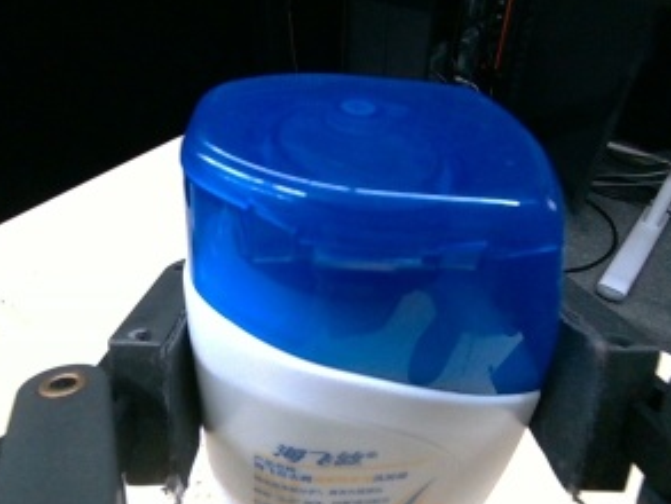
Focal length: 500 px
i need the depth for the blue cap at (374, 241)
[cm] 5.8 cm
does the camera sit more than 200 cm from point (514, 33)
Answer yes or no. No
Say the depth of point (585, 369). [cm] 7.3 cm
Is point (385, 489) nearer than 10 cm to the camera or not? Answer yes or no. Yes
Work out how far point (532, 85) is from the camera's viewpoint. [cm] 152.2 cm
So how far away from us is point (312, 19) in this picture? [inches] 52.9 in
